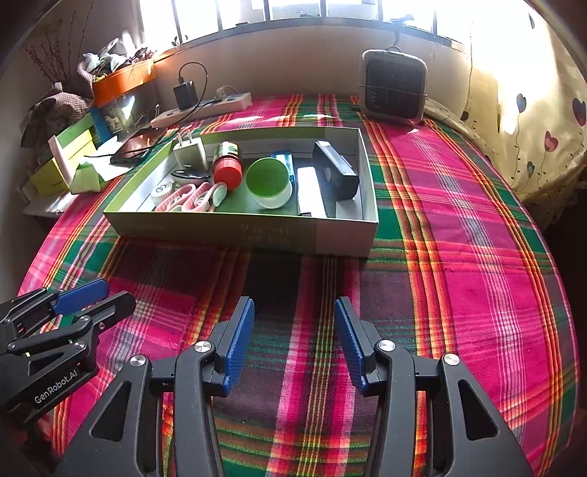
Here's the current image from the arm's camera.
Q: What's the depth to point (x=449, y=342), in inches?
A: 4.2 in.
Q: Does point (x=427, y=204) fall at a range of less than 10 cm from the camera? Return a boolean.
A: False
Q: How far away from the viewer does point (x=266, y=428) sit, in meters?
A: 0.089 m.
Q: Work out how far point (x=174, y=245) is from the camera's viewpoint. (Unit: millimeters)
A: 174 mm.
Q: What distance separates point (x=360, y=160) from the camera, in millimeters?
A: 199 mm.
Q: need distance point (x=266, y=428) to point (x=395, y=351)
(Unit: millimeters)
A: 78 mm.
